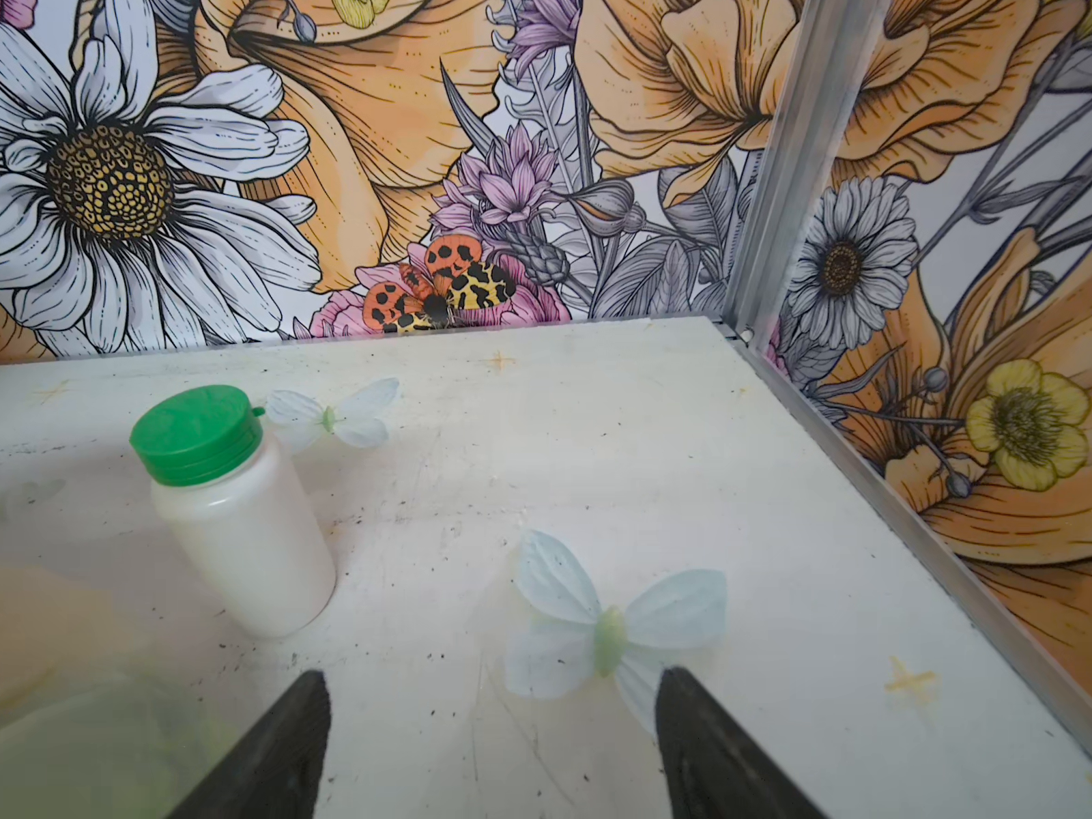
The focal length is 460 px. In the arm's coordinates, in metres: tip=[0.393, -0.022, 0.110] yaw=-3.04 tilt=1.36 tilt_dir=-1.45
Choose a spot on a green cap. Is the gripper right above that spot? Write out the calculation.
Green cap: pixel (198, 437)
Spot straight below the gripper: below the image
Offset right in the image ≈ -0.102 m
Offset up in the image ≈ 0.083 m
Image right, in the arm's axes = (cos(yaw), sin(yaw)) = (cos(-3.04), sin(-3.04)) = (-0.995, -0.101)
Image up, in the arm's axes = (-sin(yaw), cos(yaw)) = (0.101, -0.995)
Move = offset right · image right + offset up · image up = -0.102 · (-0.995, -0.101) + 0.083 · (0.101, -0.995) = (0.110, -0.072) m
New position = tip + move = (0.393, -0.022) + (0.110, -0.072) = (0.503, -0.094) m
Distance to move = √(0.110² + (-0.072)²) = 0.131 m
Lined up (within 0.02 m)? 0.131 ≥ 0.02, so no
